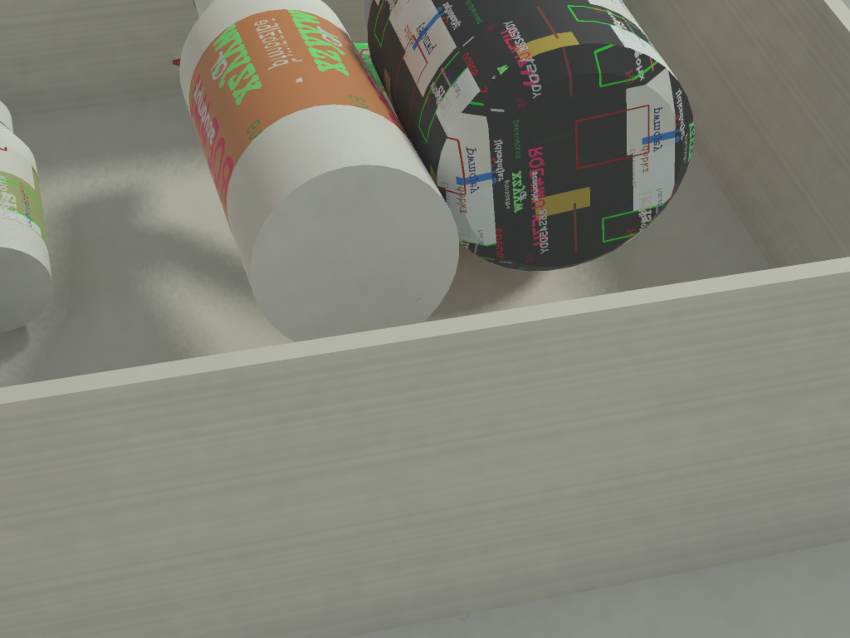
Query: Looking at this photo, would you say pixel 766,522 is nearer to the camera than pixel 266,474?
Result: No.
Query: Depth check: which is nearer the camera, pixel 505,360 or pixel 205,90?
Result: pixel 505,360
Query: What distance separates pixel 45,375 from the camera? (Unit: inches) Number only.
Result: 25
